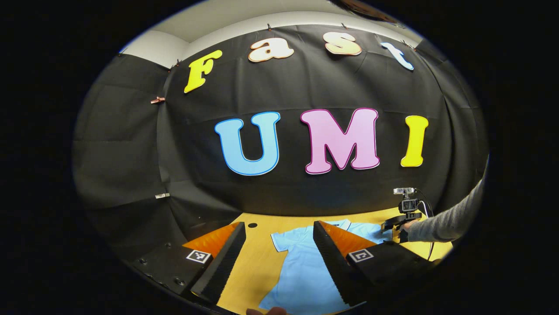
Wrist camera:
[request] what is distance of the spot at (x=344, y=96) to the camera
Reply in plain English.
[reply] The spot at (x=344, y=96) lies at roughly 50.0 centimeters from the camera.
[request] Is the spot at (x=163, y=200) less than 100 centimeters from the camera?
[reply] yep
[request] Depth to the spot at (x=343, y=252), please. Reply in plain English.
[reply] The estimated depth of the spot at (x=343, y=252) from the camera is 7.1 centimeters.
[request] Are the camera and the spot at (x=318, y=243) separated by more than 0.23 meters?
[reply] nope
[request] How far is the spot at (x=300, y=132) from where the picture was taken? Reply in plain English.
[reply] The distance between the lens and the spot at (x=300, y=132) is 57.6 centimeters.
